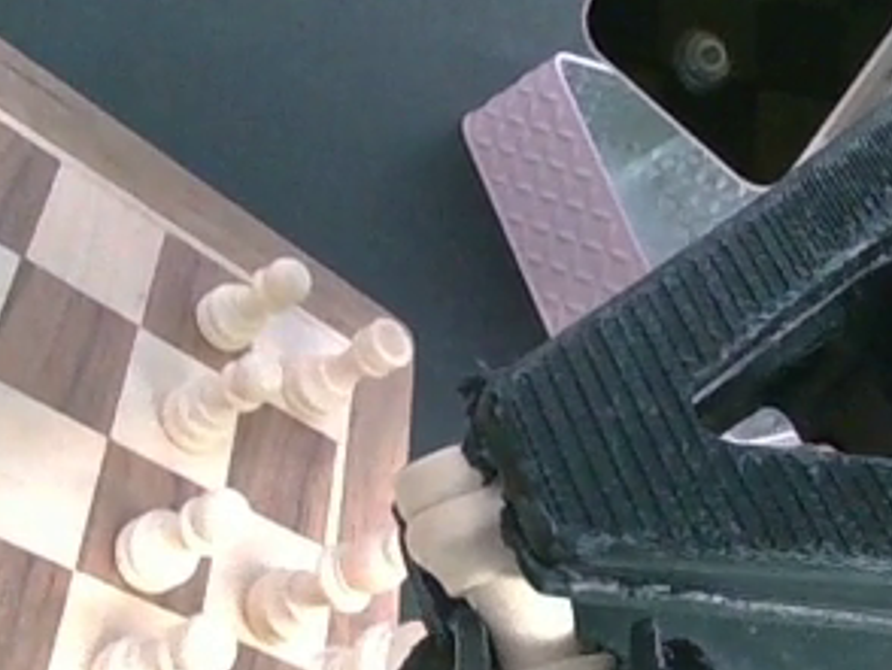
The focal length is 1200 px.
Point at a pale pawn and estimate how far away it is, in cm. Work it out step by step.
Pixel: (198, 416)
Edge pixels: (168, 432), (280, 376)
Span in the image = √((280 - 168)² + (432 - 376)²) = 125 px
Actual span ≈ 2.8 cm
Distance from the camera = focal length · actual span / span in the image = 1200 · 2.8 / 125 = 26.9 cm
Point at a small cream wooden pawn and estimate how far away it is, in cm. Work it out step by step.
Pixel: (238, 310)
Edge pixels: (200, 332), (311, 276)
Span in the image = √((311 - 200)² + (332 - 276)²) = 124 px
Actual span ≈ 3.0 cm
Distance from the camera = focal length · actual span / span in the image = 1200 · 3.0 / 124 = 29.0 cm
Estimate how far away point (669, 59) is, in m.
0.173
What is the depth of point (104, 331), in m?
0.258
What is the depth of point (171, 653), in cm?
20.7
